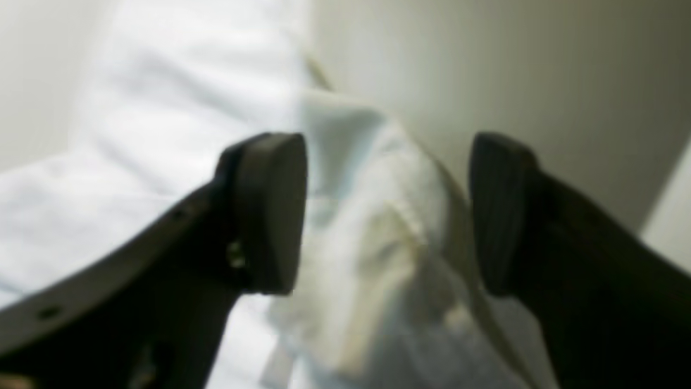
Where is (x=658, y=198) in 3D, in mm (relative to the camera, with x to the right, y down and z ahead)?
(116, 2, 132)

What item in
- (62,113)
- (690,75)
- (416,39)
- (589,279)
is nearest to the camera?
(589,279)

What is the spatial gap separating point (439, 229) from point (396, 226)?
0.73 inches

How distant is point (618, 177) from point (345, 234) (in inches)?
4.55

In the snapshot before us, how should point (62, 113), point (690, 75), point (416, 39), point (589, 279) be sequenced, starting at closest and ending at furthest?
point (589, 279) < point (690, 75) < point (416, 39) < point (62, 113)

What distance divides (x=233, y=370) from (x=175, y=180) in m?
0.106

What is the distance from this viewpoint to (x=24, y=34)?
0.338 m

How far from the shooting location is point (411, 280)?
0.531 feet

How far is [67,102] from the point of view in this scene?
0.293 meters

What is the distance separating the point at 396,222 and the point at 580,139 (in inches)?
3.27

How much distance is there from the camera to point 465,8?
175mm

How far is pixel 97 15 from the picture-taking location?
29.6cm

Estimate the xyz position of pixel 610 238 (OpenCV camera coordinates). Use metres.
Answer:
(0.047, 0.008, 0.065)

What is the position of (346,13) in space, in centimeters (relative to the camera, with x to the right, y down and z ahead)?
(0.1, -9.6, 20.3)

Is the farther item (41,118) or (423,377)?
(41,118)

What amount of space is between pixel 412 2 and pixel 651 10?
0.103 meters

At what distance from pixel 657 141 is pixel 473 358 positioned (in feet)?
0.360

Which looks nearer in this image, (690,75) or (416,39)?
(690,75)

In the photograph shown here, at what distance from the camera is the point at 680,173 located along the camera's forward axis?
0.130m

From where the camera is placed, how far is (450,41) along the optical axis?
0.175 meters

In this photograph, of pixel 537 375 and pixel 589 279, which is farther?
pixel 537 375

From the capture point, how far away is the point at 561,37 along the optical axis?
0.154 m

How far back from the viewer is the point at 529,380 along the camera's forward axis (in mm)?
144
